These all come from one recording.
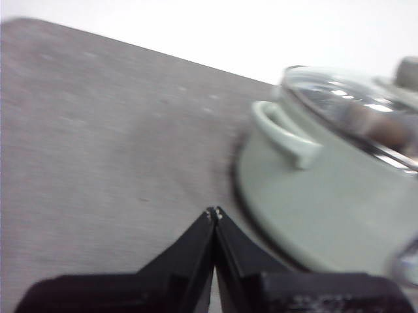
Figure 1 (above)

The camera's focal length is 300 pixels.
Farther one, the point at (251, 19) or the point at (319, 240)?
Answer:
The point at (251, 19)
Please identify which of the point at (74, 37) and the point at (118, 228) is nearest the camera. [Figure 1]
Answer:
The point at (118, 228)
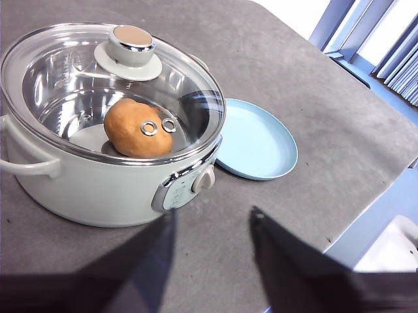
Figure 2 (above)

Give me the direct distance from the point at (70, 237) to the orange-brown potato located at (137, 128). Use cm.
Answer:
Approx. 15.0 cm
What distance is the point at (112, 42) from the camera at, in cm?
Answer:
Approx. 29.0 cm
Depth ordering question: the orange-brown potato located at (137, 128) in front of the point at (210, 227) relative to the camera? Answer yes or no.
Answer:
Yes
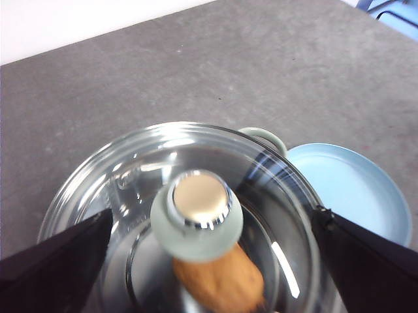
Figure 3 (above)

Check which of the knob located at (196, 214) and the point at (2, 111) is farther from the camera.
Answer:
The point at (2, 111)
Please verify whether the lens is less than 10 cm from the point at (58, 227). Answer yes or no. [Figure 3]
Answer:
No
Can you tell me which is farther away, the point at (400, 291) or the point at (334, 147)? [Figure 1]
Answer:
The point at (334, 147)
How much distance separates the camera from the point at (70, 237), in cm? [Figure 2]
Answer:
Approx. 34.6 cm
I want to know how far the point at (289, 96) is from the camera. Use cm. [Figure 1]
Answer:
Approx. 26.4 cm
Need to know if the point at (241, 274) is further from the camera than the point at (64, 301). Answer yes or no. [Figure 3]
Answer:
Yes
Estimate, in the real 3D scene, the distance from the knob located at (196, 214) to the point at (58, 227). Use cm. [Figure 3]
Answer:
Approx. 12.9 cm
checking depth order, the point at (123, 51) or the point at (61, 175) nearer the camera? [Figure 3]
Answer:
The point at (61, 175)
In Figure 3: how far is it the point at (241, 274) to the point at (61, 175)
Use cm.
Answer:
Approx. 30.3 cm
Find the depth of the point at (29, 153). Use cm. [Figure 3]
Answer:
Approx. 44.8 cm
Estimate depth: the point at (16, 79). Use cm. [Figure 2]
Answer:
Approx. 30.4 cm
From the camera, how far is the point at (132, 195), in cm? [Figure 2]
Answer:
Approx. 30.2 cm
